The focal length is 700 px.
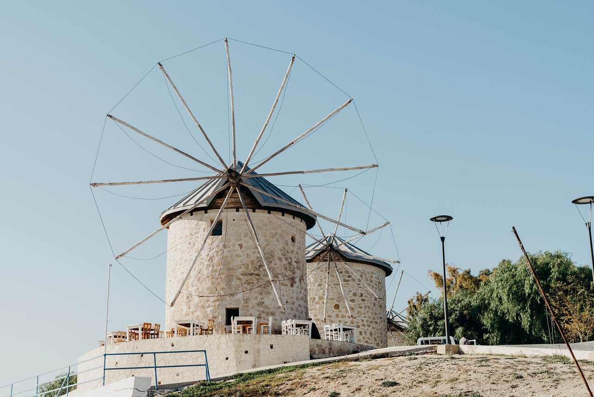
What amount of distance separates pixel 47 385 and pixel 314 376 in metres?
31.6

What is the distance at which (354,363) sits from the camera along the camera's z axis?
1579 cm

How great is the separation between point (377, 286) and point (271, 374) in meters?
14.4

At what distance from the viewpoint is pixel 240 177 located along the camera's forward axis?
2152cm

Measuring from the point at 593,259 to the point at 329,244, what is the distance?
13.2 m

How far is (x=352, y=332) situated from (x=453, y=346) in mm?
4989

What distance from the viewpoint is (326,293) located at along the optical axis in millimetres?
27422

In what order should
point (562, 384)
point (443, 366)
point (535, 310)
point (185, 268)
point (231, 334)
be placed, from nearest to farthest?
point (562, 384), point (443, 366), point (231, 334), point (185, 268), point (535, 310)

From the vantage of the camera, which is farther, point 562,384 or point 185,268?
point 185,268

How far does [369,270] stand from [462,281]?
1082cm

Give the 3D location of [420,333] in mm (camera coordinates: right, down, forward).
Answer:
(5220, 5671, 29688)

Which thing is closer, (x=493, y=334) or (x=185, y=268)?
(x=185, y=268)

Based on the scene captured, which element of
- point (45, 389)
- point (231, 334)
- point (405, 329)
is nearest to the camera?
point (231, 334)

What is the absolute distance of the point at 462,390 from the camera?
40.1 ft

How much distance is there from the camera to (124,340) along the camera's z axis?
20.2m

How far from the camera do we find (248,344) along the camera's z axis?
18.2m

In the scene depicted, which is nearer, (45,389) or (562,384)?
(562,384)

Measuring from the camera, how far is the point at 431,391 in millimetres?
12391

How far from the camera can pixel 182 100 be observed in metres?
21.7

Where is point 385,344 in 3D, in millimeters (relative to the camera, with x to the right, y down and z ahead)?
(3712, 6076, 29375)

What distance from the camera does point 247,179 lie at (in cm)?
2244

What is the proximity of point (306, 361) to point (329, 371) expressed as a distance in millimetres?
2659

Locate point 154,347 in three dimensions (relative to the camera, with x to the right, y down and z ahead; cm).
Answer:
(-386, 403, 1908)
